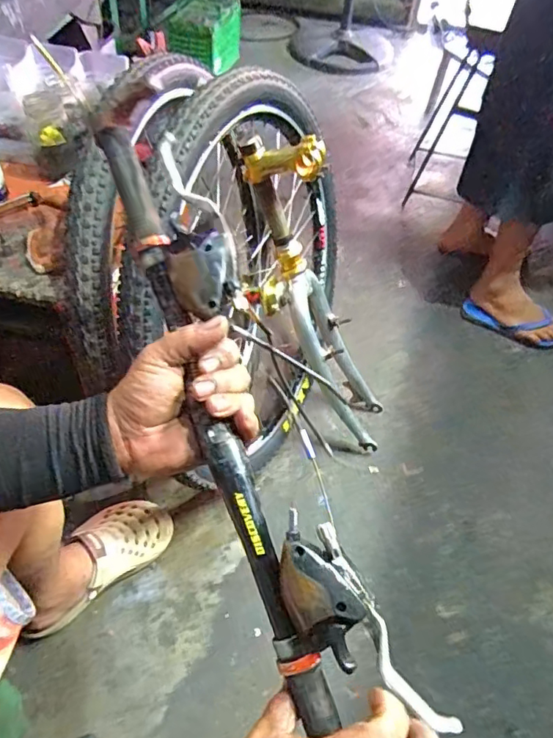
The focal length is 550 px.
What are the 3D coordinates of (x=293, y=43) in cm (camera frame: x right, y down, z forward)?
(7.0, -141.6, 242.2)

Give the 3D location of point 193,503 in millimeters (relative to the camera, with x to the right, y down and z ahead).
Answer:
(-158, 256, 1021)

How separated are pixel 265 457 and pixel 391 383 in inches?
14.45

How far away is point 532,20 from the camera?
1.068 meters

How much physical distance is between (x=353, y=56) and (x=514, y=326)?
1537 mm

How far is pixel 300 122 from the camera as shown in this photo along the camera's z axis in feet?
2.896

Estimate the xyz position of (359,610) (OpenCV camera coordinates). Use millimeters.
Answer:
(56, 166, 375)

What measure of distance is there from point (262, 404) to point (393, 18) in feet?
6.836

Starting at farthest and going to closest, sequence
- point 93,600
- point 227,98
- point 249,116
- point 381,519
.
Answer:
1. point 381,519
2. point 93,600
3. point 249,116
4. point 227,98

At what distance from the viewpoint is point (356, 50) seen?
90.07 inches

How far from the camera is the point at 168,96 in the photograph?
0.793 metres

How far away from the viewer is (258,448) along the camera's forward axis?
3.321 feet

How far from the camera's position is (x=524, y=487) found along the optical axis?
1.134 metres

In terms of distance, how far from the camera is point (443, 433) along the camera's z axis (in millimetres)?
1185

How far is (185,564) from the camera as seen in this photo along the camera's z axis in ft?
3.155

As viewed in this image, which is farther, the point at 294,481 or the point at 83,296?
the point at 294,481

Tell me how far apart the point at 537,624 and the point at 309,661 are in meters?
0.737

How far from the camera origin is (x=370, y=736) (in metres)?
0.326

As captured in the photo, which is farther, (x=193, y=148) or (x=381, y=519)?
(x=381, y=519)

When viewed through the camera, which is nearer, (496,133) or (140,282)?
(140,282)

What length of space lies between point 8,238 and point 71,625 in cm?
61.7

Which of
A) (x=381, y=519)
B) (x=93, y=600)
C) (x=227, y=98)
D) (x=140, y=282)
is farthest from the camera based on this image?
(x=381, y=519)

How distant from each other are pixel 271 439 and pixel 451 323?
1.995 ft
